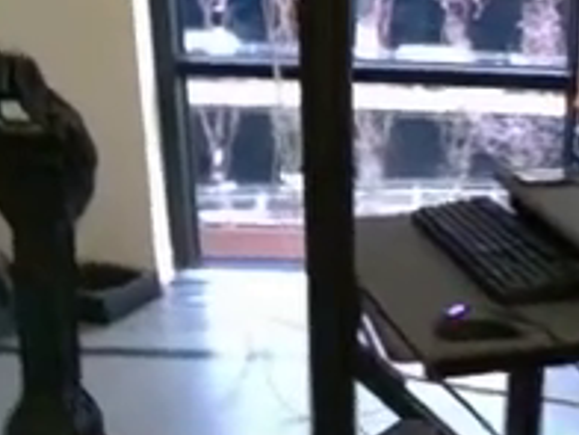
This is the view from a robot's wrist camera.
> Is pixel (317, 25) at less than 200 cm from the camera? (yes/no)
Yes.
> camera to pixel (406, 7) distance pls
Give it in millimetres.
3820 mm.
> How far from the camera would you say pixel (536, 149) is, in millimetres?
3801 mm.
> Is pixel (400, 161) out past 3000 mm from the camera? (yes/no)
Yes.
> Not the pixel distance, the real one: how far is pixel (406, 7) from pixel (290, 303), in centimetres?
127.6 cm.
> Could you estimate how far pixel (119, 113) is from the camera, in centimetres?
406.1 cm.
